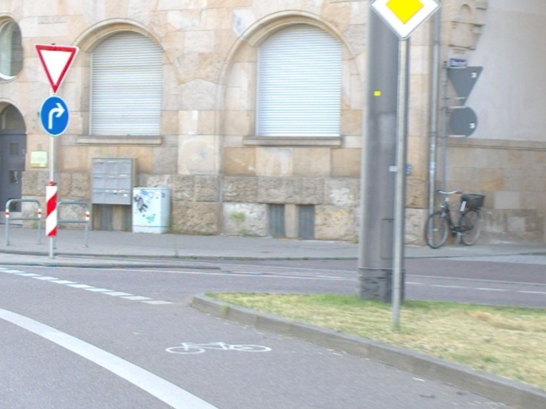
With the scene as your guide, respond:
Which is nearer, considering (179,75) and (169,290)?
(169,290)

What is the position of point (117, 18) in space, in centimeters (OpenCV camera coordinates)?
(-345, -410, 4190)

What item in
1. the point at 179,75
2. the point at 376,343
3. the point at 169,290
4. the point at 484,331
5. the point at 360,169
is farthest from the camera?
the point at 179,75

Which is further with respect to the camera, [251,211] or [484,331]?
[251,211]

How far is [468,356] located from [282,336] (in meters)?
2.69

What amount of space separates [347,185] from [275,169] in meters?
1.93

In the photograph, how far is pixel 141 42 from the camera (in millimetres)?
42120

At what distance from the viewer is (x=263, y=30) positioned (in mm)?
39411

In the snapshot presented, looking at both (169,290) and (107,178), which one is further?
(107,178)

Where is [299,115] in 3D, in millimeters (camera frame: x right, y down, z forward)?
(545, -1839, 39392)

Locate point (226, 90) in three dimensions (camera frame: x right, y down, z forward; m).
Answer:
(-0.98, -2.39, 39.99)

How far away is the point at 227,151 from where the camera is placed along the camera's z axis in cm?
4001

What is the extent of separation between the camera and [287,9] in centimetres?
3901

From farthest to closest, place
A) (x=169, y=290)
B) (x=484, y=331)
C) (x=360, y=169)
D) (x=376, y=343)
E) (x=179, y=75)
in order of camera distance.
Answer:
(x=179, y=75)
(x=360, y=169)
(x=169, y=290)
(x=484, y=331)
(x=376, y=343)

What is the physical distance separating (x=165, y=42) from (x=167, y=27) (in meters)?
0.72

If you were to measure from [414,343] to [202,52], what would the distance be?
25.8m

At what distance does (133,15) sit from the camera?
41.6 metres

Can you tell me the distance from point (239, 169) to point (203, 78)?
2.14m

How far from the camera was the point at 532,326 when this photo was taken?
60.1 feet

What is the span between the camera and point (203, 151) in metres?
40.4

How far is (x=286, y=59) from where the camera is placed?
1561 inches

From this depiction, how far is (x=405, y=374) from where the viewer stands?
13576mm

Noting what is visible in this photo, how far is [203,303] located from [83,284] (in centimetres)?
326
